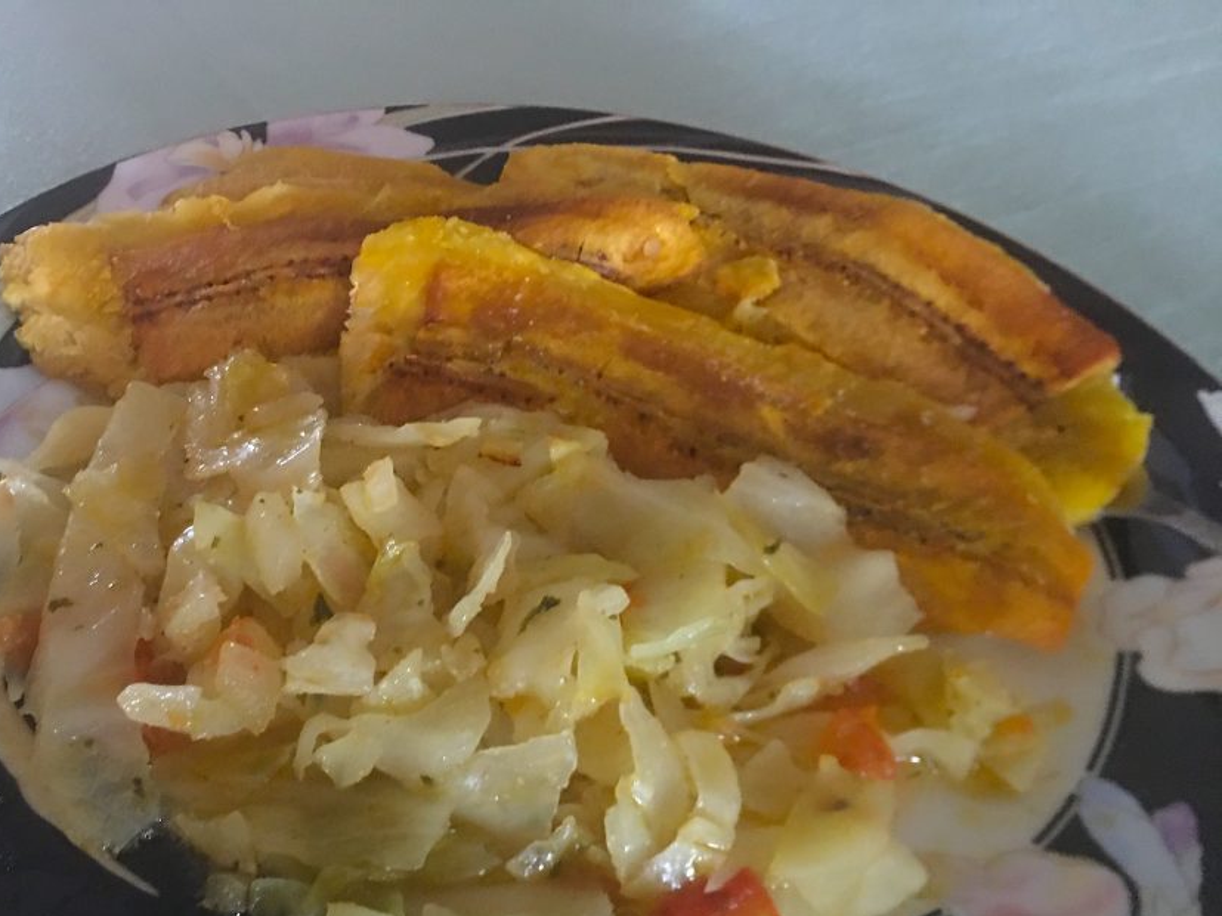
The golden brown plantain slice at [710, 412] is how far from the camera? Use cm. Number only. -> 30.8
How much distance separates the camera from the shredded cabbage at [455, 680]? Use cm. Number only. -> 27.7
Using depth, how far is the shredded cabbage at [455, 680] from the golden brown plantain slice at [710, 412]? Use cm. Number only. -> 6.4
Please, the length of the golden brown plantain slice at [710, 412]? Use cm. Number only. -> 12.5
